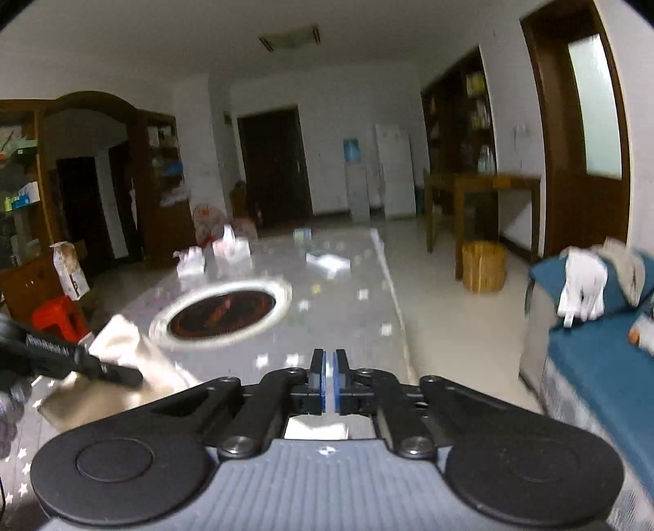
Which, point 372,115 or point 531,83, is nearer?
point 531,83

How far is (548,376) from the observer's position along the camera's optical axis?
793 millimetres

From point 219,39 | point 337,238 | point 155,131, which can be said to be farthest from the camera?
point 155,131

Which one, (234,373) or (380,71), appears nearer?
(234,373)

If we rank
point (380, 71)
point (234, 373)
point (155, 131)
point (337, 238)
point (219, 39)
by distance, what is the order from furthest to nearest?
point (380, 71)
point (155, 131)
point (219, 39)
point (337, 238)
point (234, 373)

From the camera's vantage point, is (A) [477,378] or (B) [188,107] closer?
(A) [477,378]

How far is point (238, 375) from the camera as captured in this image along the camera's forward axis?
0.39 meters

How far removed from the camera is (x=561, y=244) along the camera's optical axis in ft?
5.92

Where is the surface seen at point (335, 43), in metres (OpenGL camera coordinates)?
(0.123, 3.153, -3.091)

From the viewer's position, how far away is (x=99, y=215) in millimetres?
3911

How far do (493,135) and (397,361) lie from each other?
9.669 feet

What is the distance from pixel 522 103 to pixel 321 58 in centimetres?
313.1

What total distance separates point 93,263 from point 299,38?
4.43m

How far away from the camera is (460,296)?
6.327ft

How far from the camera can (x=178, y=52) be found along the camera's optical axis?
2.44 meters

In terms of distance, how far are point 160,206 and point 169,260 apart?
0.75m

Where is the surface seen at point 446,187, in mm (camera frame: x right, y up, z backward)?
(893, 708, -2069)

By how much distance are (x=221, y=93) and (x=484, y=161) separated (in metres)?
3.99

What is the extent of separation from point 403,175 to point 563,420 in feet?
13.84

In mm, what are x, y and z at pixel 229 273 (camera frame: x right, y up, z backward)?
(-277, 27, -841)

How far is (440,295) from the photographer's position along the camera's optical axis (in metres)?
1.99

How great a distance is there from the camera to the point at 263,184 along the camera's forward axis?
4842 mm

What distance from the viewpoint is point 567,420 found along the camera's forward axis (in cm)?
63.8
